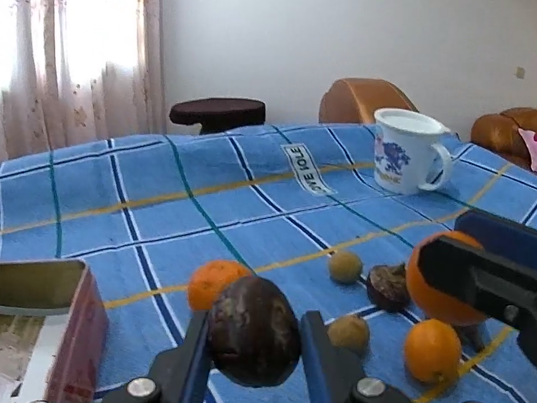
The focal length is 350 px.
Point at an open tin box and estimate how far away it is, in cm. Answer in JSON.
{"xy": [78, 323], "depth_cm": 16.9}
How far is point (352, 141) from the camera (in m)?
0.494
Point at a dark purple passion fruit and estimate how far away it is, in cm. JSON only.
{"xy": [253, 338], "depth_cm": 10.1}
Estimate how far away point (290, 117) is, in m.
2.458
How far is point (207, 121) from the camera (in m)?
2.001
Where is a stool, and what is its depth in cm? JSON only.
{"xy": [218, 112], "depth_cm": 195.1}
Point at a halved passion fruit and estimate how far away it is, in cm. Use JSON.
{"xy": [387, 287], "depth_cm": 23.7}
